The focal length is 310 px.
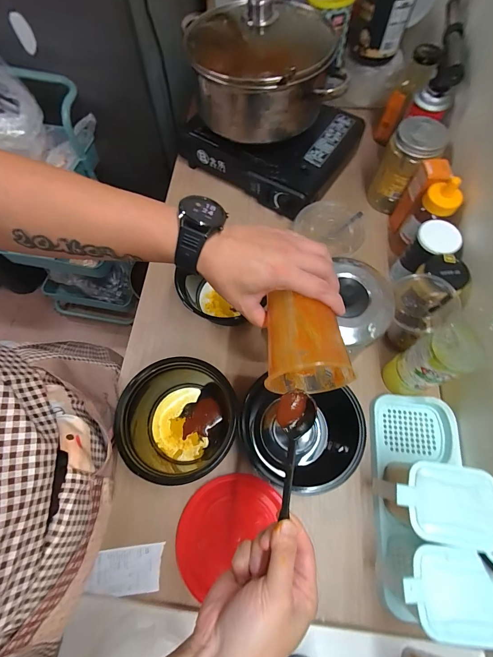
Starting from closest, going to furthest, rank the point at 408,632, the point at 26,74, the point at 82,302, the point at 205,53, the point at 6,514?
the point at 6,514 < the point at 408,632 < the point at 205,53 < the point at 26,74 < the point at 82,302

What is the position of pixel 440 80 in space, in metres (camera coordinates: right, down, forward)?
(0.329, -0.420, 0.525)

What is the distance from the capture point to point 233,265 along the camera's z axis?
28.7 cm

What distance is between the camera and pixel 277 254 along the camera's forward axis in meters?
0.285

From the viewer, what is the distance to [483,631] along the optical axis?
1.063 ft

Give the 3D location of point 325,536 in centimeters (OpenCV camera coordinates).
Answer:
(11.8, 31.1, 45.9)

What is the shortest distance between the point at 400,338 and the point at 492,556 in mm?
299

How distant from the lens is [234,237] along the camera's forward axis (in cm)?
29.2

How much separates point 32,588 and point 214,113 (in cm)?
71.6

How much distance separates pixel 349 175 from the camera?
714mm

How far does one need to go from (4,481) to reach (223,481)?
29.6cm

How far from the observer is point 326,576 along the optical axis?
0.434 m

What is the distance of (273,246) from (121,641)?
0.512m

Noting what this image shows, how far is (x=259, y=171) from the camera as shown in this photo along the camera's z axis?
0.617 metres

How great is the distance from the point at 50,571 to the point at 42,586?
1.3cm

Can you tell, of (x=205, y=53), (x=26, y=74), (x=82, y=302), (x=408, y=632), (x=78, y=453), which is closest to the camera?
(x=78, y=453)

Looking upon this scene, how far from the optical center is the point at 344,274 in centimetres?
43.4

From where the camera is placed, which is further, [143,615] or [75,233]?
[143,615]

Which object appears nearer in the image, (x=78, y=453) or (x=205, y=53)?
(x=78, y=453)

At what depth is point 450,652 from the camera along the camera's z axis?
1.248ft

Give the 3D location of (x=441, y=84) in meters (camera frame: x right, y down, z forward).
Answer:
(0.335, -0.419, 0.531)

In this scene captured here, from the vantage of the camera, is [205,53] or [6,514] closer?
[6,514]

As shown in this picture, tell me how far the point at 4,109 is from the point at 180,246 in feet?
3.223
